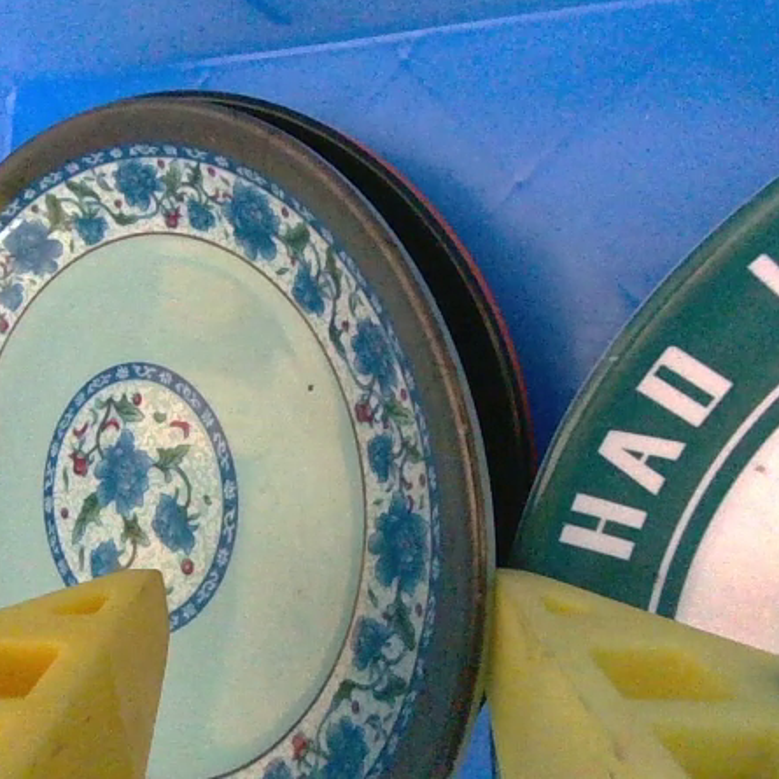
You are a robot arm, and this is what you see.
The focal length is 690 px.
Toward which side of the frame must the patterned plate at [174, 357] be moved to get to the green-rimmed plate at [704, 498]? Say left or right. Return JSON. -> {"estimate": "right"}
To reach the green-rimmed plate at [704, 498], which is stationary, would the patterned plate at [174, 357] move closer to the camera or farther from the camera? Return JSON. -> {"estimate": "closer"}
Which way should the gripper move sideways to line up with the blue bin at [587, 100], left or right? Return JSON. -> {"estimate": "right"}
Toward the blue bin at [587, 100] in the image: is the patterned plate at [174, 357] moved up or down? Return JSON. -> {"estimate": "up"}
